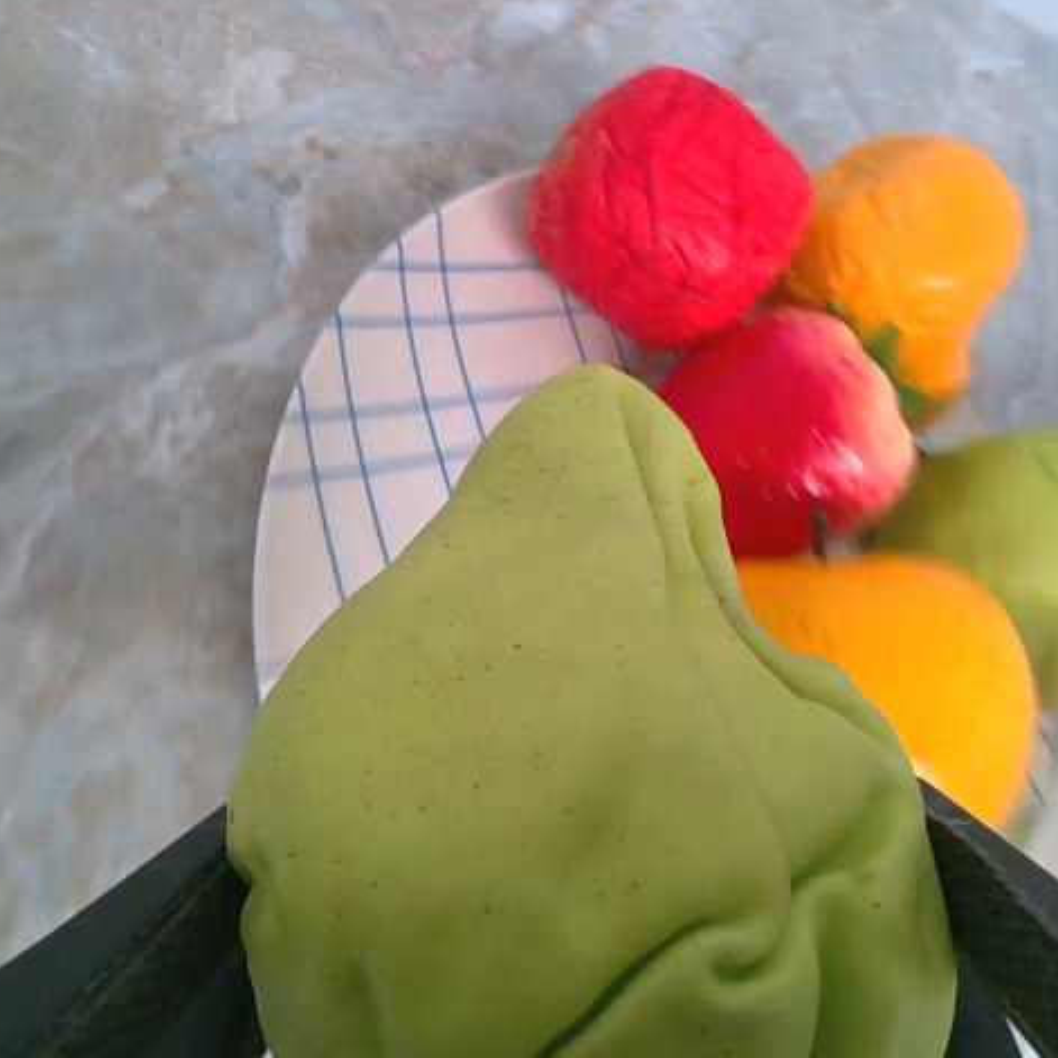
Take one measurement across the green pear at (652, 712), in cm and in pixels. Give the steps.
Real span ~ 5.8 cm
Edge pixels: (261, 712), (874, 712)
Span in the image = 874 - 261 = 613 px
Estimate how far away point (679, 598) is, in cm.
8.6
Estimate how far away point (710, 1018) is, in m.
0.067
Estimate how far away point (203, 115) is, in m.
0.198
